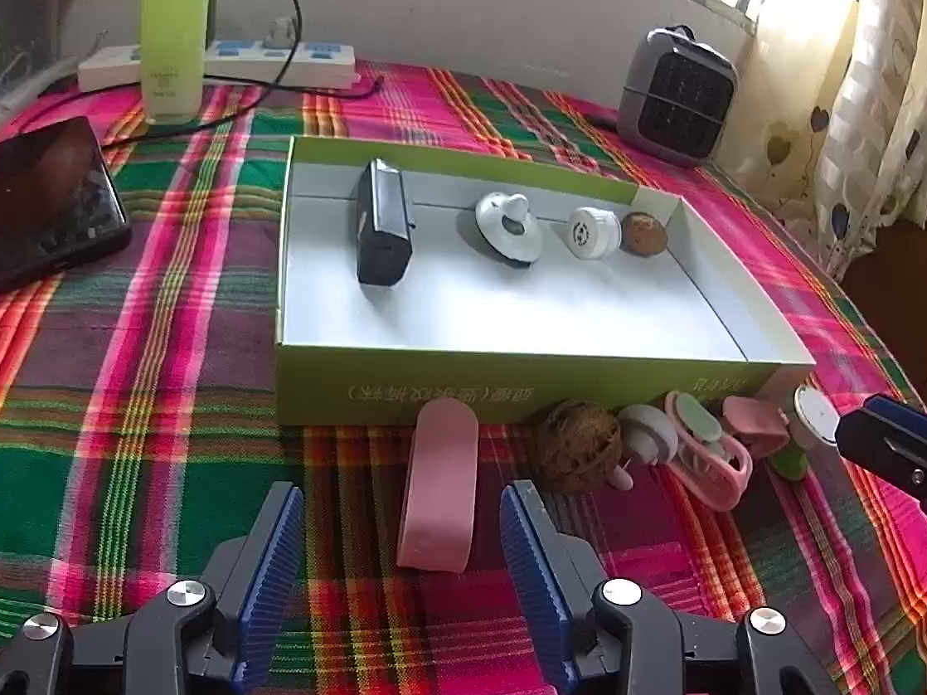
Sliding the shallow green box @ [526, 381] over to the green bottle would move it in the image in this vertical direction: up.
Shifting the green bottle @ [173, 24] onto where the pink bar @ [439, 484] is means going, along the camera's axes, 16 centimeters to the right, 25 centimeters down and 12 centimeters back.
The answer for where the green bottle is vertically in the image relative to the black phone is up.
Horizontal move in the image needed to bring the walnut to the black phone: left.
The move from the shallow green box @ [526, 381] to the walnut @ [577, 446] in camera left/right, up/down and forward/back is 1 centimeter to the right, 2 centimeters down and 1 centimeter back.
